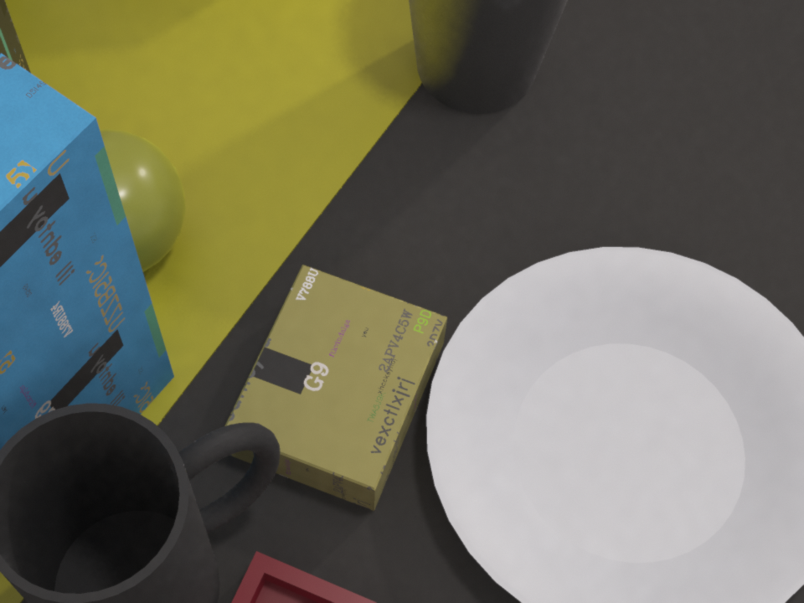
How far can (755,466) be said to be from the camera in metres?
0.561

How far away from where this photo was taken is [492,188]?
62.4cm

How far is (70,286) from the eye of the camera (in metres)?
0.448

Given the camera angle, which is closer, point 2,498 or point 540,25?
point 2,498

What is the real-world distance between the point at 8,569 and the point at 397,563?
0.172 meters

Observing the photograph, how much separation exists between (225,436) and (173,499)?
6.5cm

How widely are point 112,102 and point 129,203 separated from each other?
105 millimetres

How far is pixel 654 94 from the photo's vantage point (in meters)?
0.651

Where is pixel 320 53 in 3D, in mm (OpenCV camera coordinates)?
(-40, -121, 654)

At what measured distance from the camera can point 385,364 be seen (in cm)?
55.2

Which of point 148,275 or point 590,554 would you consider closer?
point 590,554

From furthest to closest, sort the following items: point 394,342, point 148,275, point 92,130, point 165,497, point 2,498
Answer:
point 148,275 > point 394,342 > point 165,497 > point 2,498 > point 92,130

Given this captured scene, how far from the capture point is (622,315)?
58.7cm

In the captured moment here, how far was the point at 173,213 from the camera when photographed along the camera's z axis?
56.7 centimetres

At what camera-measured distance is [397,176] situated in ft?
2.052

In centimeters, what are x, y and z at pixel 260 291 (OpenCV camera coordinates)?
(-6.3, -0.5, 59.5)

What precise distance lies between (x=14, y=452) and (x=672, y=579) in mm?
260
